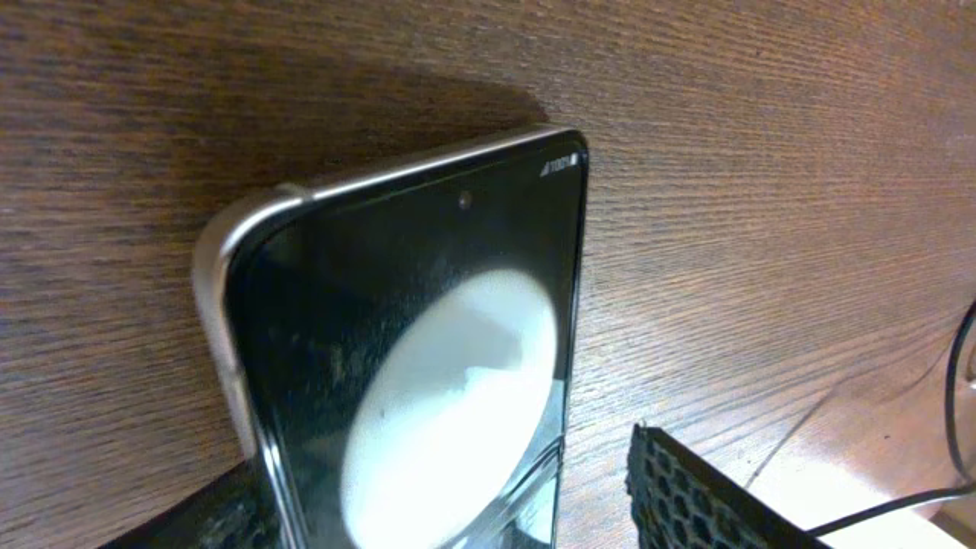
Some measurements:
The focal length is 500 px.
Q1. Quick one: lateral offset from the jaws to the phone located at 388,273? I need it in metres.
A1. Left by 0.014 m

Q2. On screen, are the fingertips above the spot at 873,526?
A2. Yes

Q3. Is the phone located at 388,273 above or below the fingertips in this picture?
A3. Above

